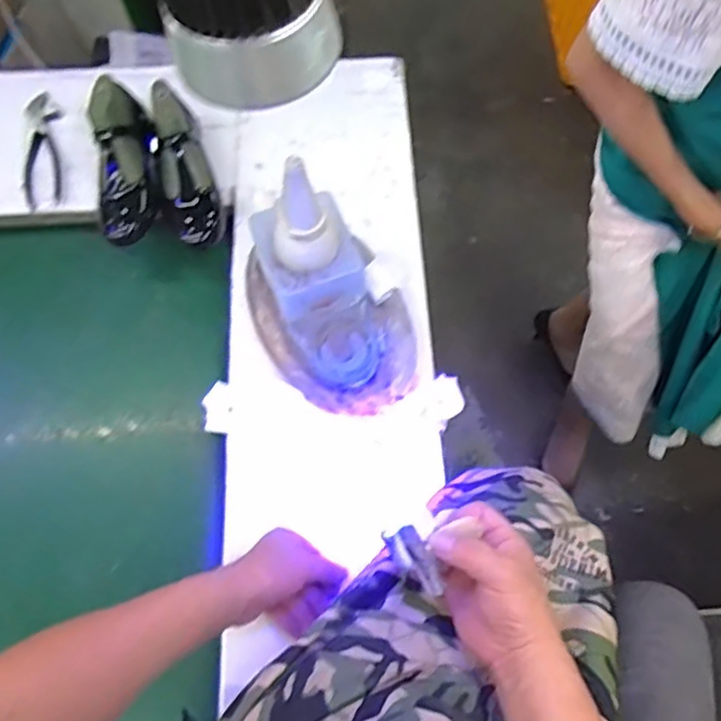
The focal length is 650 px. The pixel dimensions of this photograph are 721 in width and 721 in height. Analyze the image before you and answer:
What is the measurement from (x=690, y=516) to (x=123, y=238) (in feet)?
4.248

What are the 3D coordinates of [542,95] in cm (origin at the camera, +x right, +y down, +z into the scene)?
(55.7, -81.1, 195.2)

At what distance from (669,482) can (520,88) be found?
1.257 m

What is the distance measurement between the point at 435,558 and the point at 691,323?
587mm

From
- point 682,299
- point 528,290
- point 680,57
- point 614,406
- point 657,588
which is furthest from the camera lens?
point 528,290

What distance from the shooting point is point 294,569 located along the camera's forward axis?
0.645 metres

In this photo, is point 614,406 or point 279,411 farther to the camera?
point 614,406

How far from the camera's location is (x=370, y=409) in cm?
75.5

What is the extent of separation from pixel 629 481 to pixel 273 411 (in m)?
1.020

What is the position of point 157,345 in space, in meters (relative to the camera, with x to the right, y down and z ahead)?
(-0.288, -0.023, 0.943)

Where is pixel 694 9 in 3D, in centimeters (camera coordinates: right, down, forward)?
(28.0, -29.3, 52.5)

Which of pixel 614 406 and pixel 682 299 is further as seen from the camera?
pixel 614 406

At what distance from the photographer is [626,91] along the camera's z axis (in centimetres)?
62.4

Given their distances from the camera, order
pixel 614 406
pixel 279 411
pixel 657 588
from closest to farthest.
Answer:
1. pixel 657 588
2. pixel 279 411
3. pixel 614 406

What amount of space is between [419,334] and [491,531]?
0.311 m

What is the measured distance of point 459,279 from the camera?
5.575 feet

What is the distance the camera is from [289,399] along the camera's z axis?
77.5 cm

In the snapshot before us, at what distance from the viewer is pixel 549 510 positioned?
0.642 m

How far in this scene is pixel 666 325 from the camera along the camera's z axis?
906mm

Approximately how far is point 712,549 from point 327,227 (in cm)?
135.5

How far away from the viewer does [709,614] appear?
1.130 metres

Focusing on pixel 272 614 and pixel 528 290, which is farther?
pixel 528 290

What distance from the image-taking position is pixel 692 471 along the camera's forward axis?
55.90 inches
